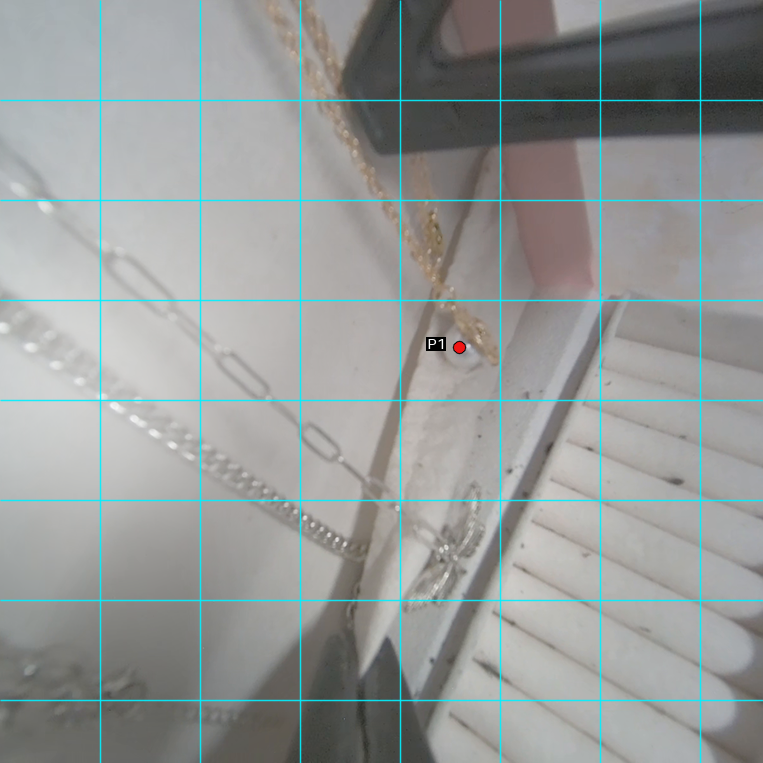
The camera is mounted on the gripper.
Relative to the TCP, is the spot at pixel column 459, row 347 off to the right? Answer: yes
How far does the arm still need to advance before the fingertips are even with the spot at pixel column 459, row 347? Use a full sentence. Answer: The forward distance from the fingertips along the gripper's axis to the spot at pixel column 459, row 347 is 1.9 in.
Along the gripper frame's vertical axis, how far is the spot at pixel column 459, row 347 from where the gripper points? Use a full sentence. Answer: Measured in the wrist cam image, the spot at pixel column 459, row 347's vertical distance from the end effector's aim line is 1.9 in up.
